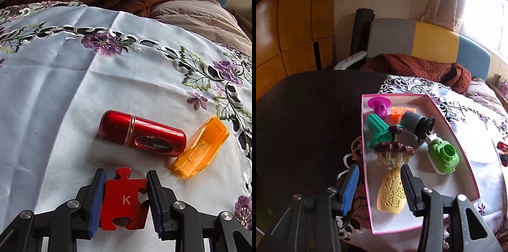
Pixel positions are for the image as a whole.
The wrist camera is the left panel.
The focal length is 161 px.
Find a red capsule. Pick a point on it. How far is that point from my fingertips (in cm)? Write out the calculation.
Where the fingertips would meet: at (126, 176), depth ~ 12.9 cm
Red capsule: at (142, 133), depth ~ 11.9 cm
Ahead = object depth - fingertip depth = 11.9 - 12.9 = -1.0 cm
Right of the fingertips ~ 1.2 cm
Down from the fingertips ~ -3.5 cm
Straight-line distance = sqrt(ahead**2 + right**2 + down**2) = sqrt((-1.0)**2 + 1.2**2 + (-3.5)**2) = 3.8 cm
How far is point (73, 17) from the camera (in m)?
0.22
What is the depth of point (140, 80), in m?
0.17
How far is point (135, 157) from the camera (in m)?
0.13
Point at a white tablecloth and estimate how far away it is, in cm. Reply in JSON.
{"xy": [22, 132], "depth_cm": 12.1}
